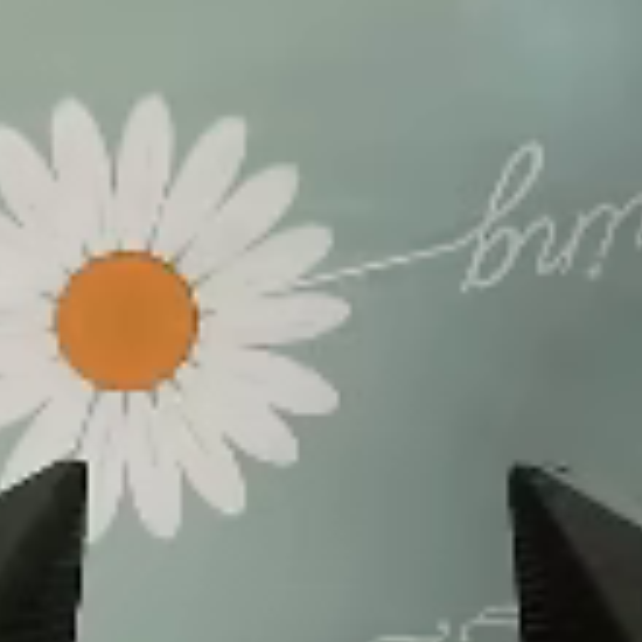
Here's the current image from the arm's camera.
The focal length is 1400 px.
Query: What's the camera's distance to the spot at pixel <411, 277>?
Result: 39.1 centimeters
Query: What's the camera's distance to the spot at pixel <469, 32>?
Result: 38.1 centimeters
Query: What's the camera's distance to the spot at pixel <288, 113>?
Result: 37.5 centimeters
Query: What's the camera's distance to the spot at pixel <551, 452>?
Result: 41.1 centimeters
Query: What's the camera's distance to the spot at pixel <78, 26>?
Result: 35.9 centimeters
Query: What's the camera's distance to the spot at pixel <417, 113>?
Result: 38.3 centimeters
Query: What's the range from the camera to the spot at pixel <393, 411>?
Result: 39.8 centimeters
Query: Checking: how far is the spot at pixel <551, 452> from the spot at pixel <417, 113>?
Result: 10.8 centimeters
